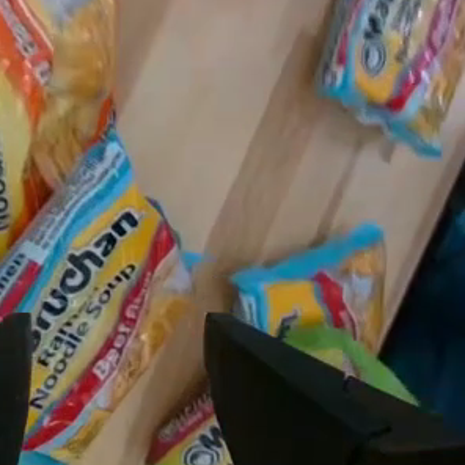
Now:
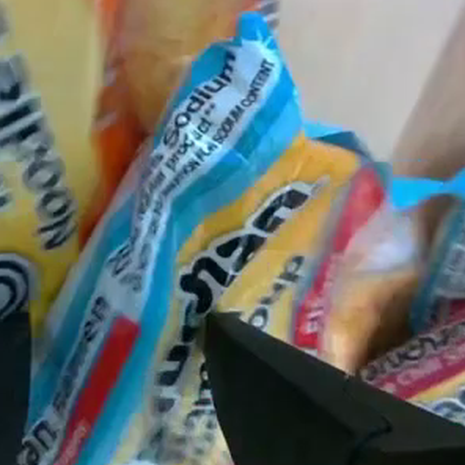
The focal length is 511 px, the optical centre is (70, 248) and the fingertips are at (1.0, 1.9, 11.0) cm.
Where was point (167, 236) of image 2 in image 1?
[69, 227]
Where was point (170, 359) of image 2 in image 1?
[52, 296]
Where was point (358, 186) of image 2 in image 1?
[161, 230]
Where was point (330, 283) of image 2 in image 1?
[145, 290]
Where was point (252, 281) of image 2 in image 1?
[109, 269]
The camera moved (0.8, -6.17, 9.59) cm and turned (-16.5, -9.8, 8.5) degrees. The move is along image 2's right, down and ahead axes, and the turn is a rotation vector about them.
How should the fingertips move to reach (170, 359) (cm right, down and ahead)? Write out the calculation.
Match in image 1: (52, 296)
Lens distortion: small
With the camera's turn undone = (52, 296) rotated by (16.5, 9.8, -8.5) degrees = (137, 143)
Disparity in y = 143 - 359 = -216 px
Pixels from centre = 143 - 248 = -105 px
Depth = (focal length × move down - pixels from centre × move ahead) / disparity = (511 × (-6.17) - (-105) × 9.59) / (-216) = (-3152.87 - (-1006.95)) / (-216) = -2145.92 / (-216) = 9.9 cm
Right of the camera = (x - centre x) × depth / focal length = (170 - 70) × 9.9 / 511 = 1.9 cm
Down from the camera = (y - centre y) × depth / focal length = (359 - 248) × 9.9 / 511 = 2.2 cm
From the fingertips = (right, down, depth) - fingertips = (1.9, 2.2, 9.9) - (1.0, 1.9, 11.0) = (0.9, 0.3, -1.1) cm
Is that point where the fingertips would close? yes
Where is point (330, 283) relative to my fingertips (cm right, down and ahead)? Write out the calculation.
Match in image 1: (145, 290)
Lens distortion: small
With the camera's turn undone = (145, 290) rotated by (16.5, 9.8, -8.5) degrees = (235, 121)
Disparity in y = 121 - 283 = -162 px
Pixels from centre = 121 - 248 = -127 px
Depth = (focal length × move down - pixels from centre × move ahead) / disparity = (511 × (-6.17) - (-127) × 9.59) / (-162) = (-3152.87 - (-1217.93)) / (-162) = -1934.94 / (-162) = 11.9 cm
Right of the camera = (x - centre x) × depth / focal length = (330 - 70) × 11.9 / 511 = 6.1 cm
Down from the camera = (y - centre y) × depth / focal length = (283 - 248) × 11.9 / 511 = 0.8 cm
From the fingertips = (right, down, depth) - fingertips = (6.1, 0.8, 11.9) - (1.0, 1.9, 11.0) = (5.1, -1.1, 0.9) cm
Is that point where the fingertips would close? no
